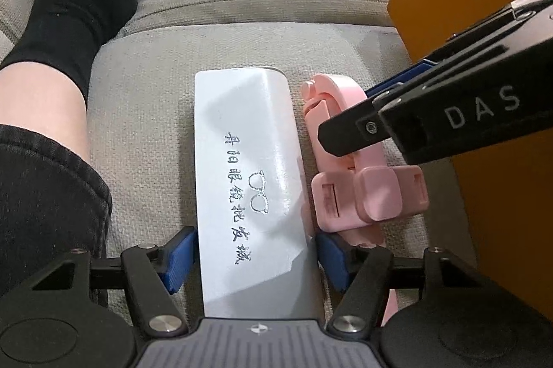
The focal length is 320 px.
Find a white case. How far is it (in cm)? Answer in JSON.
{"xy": [260, 270], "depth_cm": 12.9}
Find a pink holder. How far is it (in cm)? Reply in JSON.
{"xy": [357, 193], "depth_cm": 13.3}
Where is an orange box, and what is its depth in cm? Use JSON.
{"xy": [525, 189], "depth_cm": 12.7}
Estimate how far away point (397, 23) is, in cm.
23.1
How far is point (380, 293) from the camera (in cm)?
7.4
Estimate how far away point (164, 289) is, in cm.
7.8
